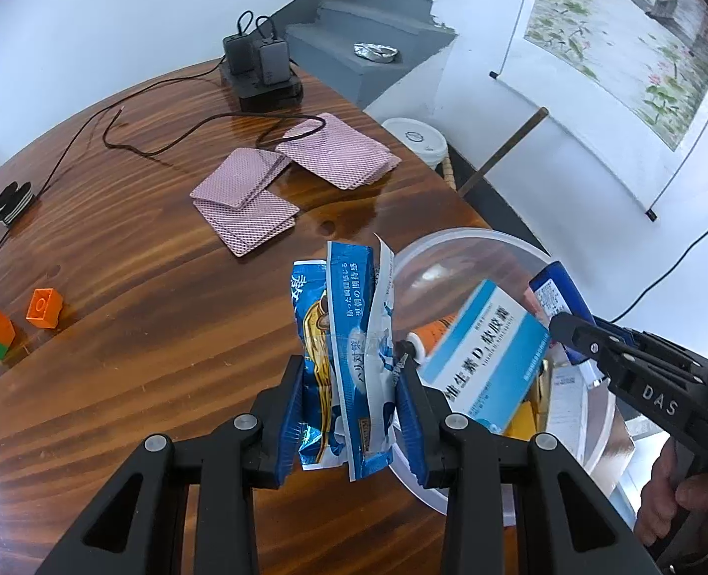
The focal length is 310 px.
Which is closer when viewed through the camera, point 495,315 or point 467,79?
point 495,315

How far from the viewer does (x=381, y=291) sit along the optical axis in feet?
0.376

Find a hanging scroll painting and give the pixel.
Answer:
(626, 39)

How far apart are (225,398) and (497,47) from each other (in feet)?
4.354

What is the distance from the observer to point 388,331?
112 mm

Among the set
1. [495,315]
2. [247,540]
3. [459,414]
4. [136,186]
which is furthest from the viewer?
[136,186]

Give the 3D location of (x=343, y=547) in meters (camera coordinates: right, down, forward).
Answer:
(-0.005, 0.160, 0.138)

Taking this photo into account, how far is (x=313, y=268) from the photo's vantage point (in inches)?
4.50

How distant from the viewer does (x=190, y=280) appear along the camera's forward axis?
220 millimetres

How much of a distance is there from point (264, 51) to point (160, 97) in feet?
0.865

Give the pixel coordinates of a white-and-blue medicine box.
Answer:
[482, 352]

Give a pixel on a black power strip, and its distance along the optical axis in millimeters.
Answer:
(260, 84), 349 millimeters

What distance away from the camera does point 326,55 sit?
1118 mm

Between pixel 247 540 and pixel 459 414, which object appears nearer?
pixel 247 540

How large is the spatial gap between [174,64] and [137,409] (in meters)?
1.882

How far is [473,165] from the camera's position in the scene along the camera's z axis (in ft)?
3.972

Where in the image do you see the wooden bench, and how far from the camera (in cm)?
(153, 352), 18.5 cm

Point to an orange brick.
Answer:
[45,308]

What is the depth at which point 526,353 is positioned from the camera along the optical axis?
6.63 inches

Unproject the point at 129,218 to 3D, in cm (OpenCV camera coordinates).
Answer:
(-22.9, -7.1, 24.5)

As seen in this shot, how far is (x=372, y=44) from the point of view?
3.403ft

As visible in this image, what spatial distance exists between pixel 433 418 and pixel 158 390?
0.609ft
